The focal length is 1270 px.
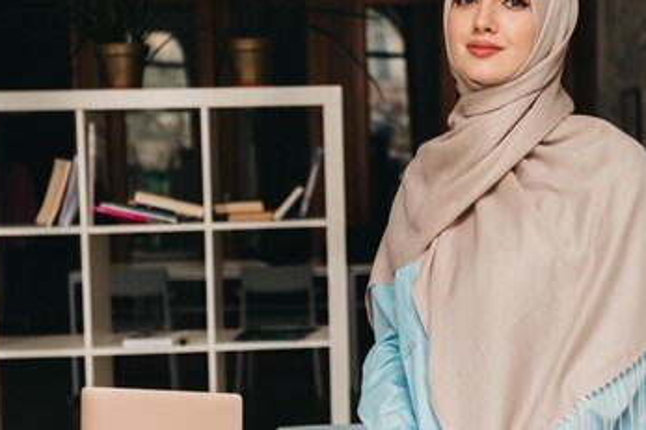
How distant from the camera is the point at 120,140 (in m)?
8.55

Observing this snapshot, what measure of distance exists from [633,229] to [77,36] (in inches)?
270

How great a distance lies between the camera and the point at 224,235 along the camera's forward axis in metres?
8.34

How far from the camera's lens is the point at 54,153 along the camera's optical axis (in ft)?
28.5

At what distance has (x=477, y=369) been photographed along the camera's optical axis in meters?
2.05

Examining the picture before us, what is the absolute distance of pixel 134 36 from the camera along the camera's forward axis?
14.9ft

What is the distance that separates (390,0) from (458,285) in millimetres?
6662

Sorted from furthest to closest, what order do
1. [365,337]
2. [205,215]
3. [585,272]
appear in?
[365,337] → [205,215] → [585,272]

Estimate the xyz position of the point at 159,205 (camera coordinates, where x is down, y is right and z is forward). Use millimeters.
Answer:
(-32, -568, 4479)

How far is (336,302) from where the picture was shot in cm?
440

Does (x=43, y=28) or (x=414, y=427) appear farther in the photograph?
(x=43, y=28)

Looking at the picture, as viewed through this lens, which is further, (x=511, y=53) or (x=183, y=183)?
(x=183, y=183)

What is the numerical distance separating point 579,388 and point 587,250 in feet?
0.72

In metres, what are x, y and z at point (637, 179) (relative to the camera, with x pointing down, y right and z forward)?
(-0.06, 0.51, 2.04)

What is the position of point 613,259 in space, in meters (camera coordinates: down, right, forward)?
(0.07, 0.46, 2.00)

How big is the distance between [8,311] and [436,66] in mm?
3360

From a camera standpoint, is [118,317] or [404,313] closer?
[404,313]

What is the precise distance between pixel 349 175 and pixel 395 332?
6.33 m

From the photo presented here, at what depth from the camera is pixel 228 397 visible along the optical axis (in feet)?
7.58

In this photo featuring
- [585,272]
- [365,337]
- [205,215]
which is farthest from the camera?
[365,337]

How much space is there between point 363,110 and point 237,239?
3.99ft

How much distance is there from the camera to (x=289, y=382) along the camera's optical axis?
8.36 meters

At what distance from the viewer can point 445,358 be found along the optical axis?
6.83 feet
